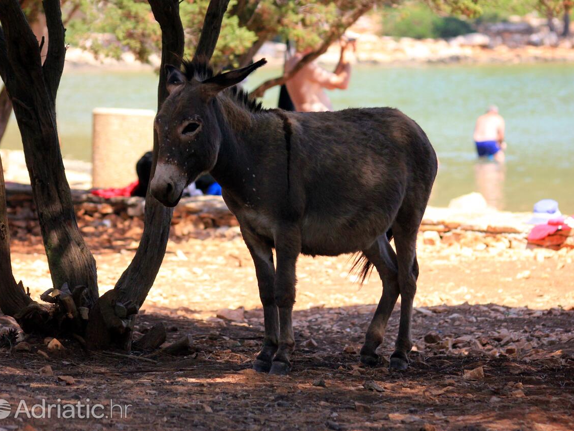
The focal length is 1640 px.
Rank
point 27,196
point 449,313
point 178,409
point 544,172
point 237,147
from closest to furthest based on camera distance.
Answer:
point 178,409 < point 237,147 < point 449,313 < point 27,196 < point 544,172

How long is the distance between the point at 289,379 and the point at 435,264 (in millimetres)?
9700

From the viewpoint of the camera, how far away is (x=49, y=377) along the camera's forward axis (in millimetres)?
9550

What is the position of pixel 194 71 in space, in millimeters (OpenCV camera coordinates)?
(-565, -878, 9973)

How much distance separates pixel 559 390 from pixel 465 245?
37.1 feet

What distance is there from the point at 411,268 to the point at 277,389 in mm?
2751

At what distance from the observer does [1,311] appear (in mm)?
13002

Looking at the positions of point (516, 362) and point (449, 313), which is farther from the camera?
point (449, 313)

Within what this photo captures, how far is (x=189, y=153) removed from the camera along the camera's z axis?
960 centimetres

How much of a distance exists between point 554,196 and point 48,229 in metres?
26.0

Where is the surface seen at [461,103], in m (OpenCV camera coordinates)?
(8.38, -5.37, 78.63)

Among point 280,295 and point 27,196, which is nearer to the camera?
point 280,295

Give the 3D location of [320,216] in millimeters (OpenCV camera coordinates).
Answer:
(220, 5, 10592)

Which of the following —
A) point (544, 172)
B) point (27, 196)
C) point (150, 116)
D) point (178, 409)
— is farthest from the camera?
point (544, 172)

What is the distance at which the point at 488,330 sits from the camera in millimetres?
14167

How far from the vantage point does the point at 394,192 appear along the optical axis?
1120cm

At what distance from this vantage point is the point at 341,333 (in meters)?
14.2

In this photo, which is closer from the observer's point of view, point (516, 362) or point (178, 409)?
point (178, 409)

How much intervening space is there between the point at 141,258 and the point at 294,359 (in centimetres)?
131

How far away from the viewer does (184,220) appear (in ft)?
74.7

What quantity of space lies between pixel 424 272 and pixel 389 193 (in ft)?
26.4

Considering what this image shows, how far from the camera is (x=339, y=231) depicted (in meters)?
10.7

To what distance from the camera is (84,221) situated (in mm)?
23492
